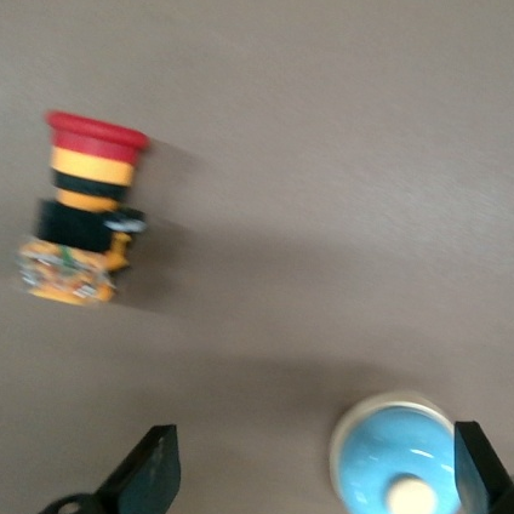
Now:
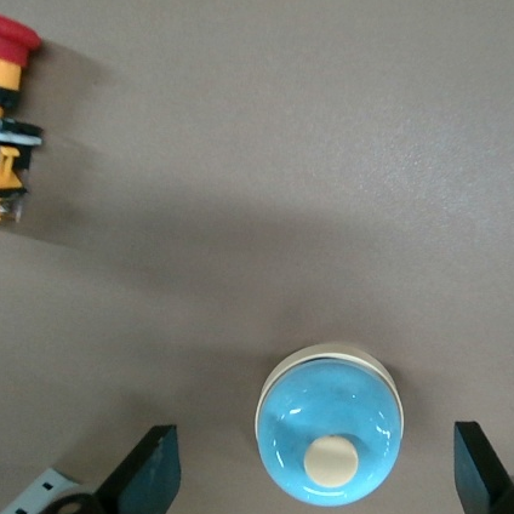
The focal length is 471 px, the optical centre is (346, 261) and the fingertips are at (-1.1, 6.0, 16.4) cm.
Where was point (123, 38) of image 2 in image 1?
[213, 133]
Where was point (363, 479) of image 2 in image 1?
[438, 513]
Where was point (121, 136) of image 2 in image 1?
[212, 216]
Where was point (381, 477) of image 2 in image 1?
[453, 509]
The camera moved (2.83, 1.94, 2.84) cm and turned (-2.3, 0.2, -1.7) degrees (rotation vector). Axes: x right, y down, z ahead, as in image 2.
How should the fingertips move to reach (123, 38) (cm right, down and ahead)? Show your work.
In image 1: (213, 133)
Lens distortion: small
Without the rotation = (213, 133) rotated by (2.3, -0.2, 1.7) degrees = (214, 108)
Parallax in x = 214 − 123 = 91 px
Pixels from centre = 214 − 346 = -132 px
Depth = (focal length × move right − pixels from centre × move ahead) / parallax = (471 × 2.83 − (-132) × 2.84) / 91 = (1332.93 − (-374.88)) / 91 = 1707.81 / 91 = 18.8 cm
Right of the camera ≈ -9.0 cm
Down from the camera ≈ -9.0 cm
From the fingertips = (right, down, depth) − fingertips = (-9.0, -9.0, 18.8) − (-1.1, 6.0, 16.4) = (-7.9, -15.0, 2.4) cm
Between the fingers? no
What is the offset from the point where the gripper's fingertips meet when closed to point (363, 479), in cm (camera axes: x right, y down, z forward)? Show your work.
In image 1: (438, 513)
Lens distortion: small
Without the rotation = (438, 513) rotated by (2.3, -0.2, 1.7) degrees = (427, 492)
Parallax in x = 427 − 363 = 64 px
Pixels from centre = 427 − 346 = 81 px
Depth = (focal length × move right − pixels from centre × move ahead) / parallax = (471 × 2.83 − 81 × 2.84) / 64 = (1332.93 − 230.04) / 64 = 1102.89 / 64 = 17.2 cm
Right of the camera = (x − centre x) × depth / focal length = (363 − 346) × 17.2 / 471 = 0.6 cm
Down from the camera = (y − centre y) × depth / focal length = (479 − 261) × 17.2 / 471 = 8.0 cm
From the fingertips = (right, down, depth) − fingertips = (0.6, 8.0, 17.2) − (-1.1, 6.0, 16.4) = (1.7, 2.0, 0.8) cm
Between the fingers? no
